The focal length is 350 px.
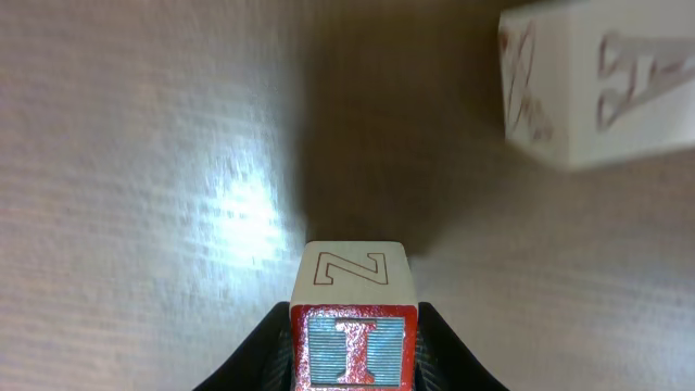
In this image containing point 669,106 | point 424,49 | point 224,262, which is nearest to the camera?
point 669,106

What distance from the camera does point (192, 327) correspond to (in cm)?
12.1

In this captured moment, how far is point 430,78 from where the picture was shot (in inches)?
3.55

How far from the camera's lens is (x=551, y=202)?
10.3 cm

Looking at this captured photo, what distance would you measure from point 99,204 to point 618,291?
165 millimetres

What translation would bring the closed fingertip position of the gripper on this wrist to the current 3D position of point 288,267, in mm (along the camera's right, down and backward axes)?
(-19, -11, -16)

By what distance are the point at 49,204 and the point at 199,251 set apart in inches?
1.78

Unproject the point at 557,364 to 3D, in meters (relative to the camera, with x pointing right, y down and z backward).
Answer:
(0.075, 0.061, -0.126)

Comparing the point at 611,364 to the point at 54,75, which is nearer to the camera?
the point at 54,75

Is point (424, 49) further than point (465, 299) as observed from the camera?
No

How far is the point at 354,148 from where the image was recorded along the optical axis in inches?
3.82

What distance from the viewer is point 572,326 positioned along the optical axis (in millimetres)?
120

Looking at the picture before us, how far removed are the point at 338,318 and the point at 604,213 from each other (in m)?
0.085

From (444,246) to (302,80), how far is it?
63mm

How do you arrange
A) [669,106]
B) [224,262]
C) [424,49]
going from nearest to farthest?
[669,106] → [424,49] → [224,262]

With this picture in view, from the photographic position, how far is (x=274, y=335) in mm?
74

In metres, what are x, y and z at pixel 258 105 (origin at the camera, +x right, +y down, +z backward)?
(-0.024, -0.024, -0.093)

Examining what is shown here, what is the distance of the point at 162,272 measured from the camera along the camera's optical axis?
0.368 ft

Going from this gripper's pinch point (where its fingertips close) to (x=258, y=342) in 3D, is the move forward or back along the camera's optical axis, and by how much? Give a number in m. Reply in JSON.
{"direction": "back", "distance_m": 0.025}

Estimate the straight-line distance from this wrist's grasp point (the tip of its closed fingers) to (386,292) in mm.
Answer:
18

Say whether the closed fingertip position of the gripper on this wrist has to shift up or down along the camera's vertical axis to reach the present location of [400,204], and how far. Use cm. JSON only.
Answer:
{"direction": "up", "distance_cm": 3.1}

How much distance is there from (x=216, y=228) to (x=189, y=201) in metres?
0.011

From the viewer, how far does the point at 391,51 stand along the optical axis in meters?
0.088

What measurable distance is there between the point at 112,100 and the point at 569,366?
170 millimetres

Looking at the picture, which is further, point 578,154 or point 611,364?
point 611,364

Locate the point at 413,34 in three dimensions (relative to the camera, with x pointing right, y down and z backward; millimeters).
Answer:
(15, -40, -86)

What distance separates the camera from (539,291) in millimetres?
114
